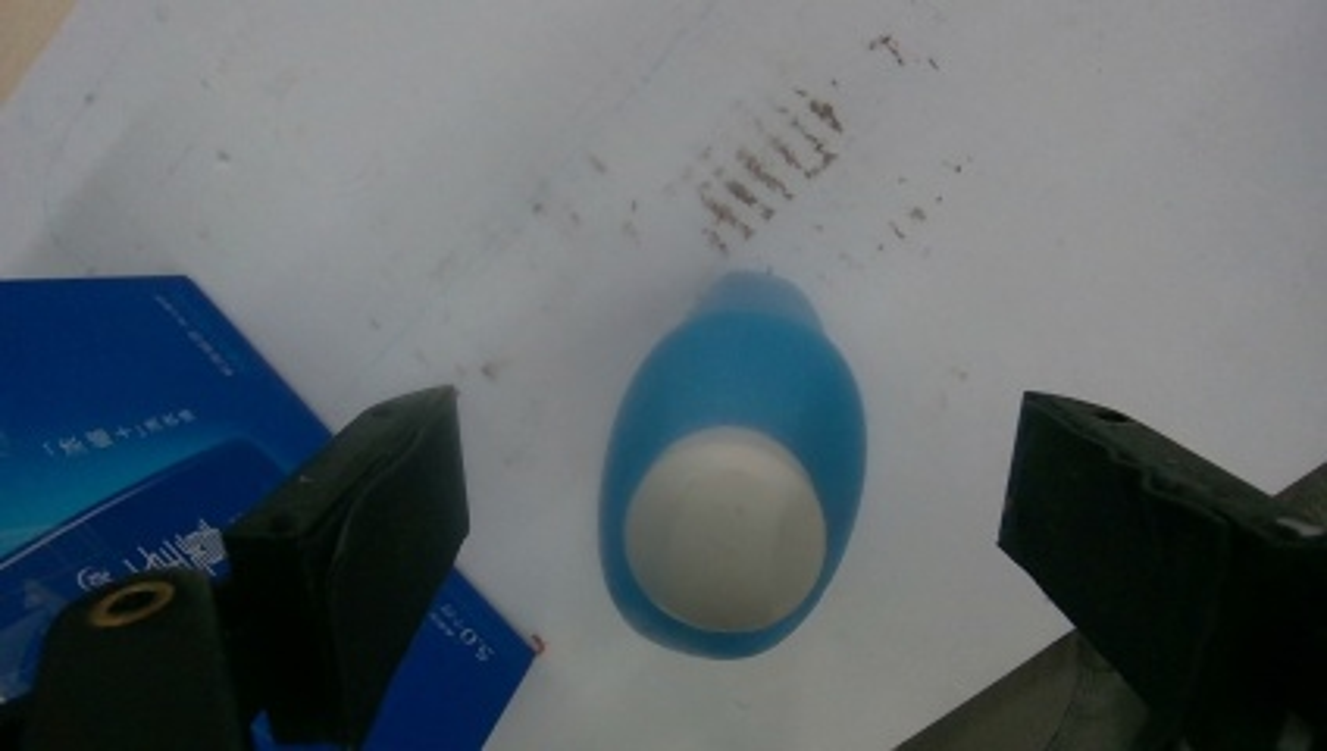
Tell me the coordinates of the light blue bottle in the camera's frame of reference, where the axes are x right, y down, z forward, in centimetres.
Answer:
(1.2, 1.5, 11.3)
